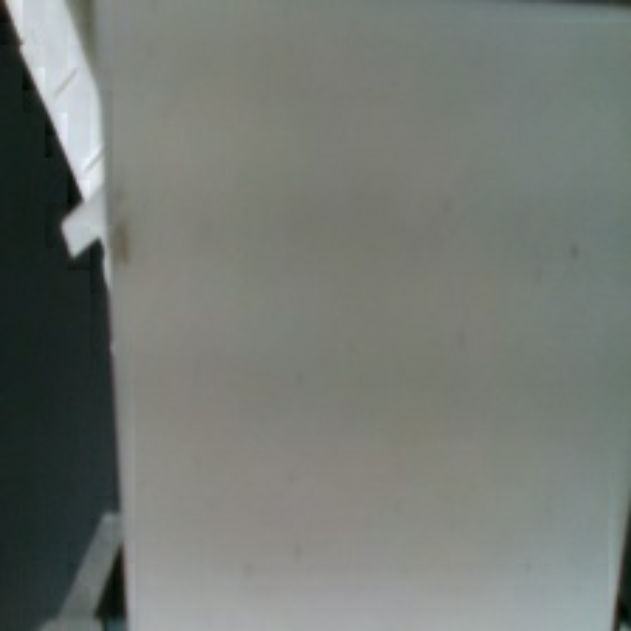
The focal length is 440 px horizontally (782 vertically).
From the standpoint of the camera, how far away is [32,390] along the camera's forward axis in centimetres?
21.2

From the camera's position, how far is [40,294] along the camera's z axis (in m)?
0.206

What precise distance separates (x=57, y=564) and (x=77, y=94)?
0.443 feet

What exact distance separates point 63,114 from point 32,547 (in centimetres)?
12.8

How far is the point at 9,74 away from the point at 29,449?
99mm

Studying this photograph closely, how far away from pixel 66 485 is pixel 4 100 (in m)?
0.104

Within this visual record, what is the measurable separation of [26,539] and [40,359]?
0.185ft

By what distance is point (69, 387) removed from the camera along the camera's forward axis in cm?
21.1

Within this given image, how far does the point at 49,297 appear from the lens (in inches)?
8.10

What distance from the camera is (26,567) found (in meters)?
0.227

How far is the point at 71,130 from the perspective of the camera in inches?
7.08

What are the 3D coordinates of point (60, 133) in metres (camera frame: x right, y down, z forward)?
(-0.105, -0.040, 0.181)

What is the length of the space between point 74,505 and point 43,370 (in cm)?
4.0

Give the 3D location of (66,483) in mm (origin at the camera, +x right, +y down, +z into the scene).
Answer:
(-124, 47, 218)

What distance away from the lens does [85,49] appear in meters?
0.176

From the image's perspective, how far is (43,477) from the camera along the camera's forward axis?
0.716 feet

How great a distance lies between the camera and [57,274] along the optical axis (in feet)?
0.669

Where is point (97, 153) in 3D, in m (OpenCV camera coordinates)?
(-0.090, -0.036, 0.180)
